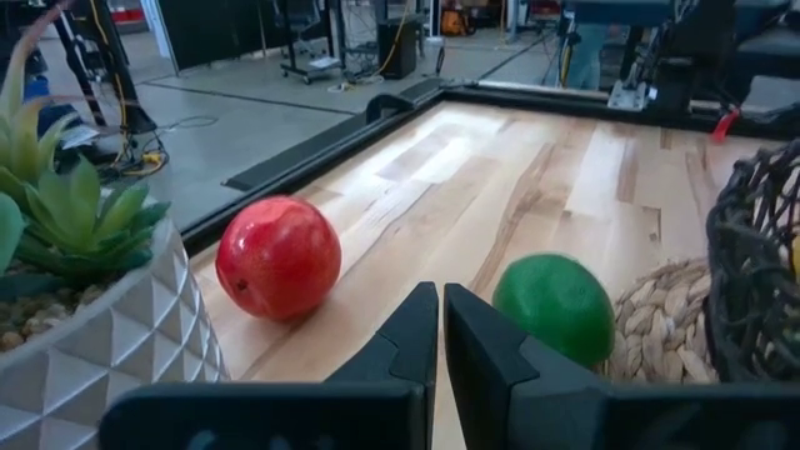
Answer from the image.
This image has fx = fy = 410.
Find the left/right offset of the lime near x=551, y=298 relative to the tips of the gripper. Reply in plain English. It comes to 0.067 m right.
Find the left/right offset of the plant pot near x=138, y=341 relative to the tips of the gripper. Reply in plain English. It comes to 0.112 m left.
Find the left/right offset of the red apple relative to the tips of the gripper. Reply in plain English. It comes to 0.086 m left.
How far forward until the jaws are level with the lime near x=551, y=298? Reply in plain English. 0.091 m more.
Determine the axial distance between the fingertips and the plant pot near x=138, y=341. Reply in plain English. 0.033 m in the pointing direction.
